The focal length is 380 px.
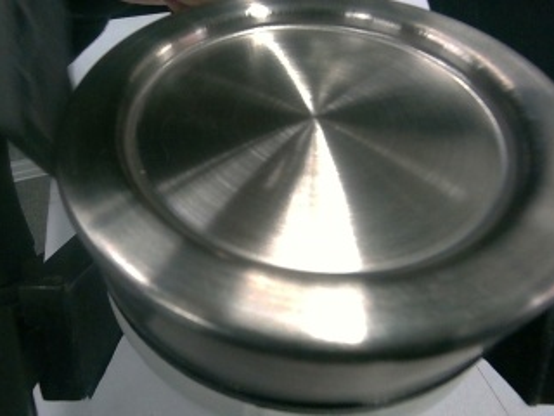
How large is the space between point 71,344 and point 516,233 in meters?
0.07

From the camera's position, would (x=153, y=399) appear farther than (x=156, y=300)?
Yes

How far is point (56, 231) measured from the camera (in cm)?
22.7

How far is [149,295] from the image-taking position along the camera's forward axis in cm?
4.3

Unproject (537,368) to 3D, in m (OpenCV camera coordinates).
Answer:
(0.047, 0.029, 0.070)

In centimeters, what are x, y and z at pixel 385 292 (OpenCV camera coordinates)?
(1.3, 1.0, 4.5)

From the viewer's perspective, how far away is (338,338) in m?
0.04

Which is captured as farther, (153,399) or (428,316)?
(153,399)

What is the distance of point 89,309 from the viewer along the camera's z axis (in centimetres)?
6.5

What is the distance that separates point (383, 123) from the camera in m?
0.07

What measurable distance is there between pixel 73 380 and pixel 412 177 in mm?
68

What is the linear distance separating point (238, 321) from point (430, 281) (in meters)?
0.02

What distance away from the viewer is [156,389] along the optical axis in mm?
170

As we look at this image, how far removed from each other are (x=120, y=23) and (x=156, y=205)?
16.75 inches

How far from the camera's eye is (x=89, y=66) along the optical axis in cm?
34.2

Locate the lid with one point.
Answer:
(319, 156)

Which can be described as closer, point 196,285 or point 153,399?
point 196,285

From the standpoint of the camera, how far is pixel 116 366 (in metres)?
0.18
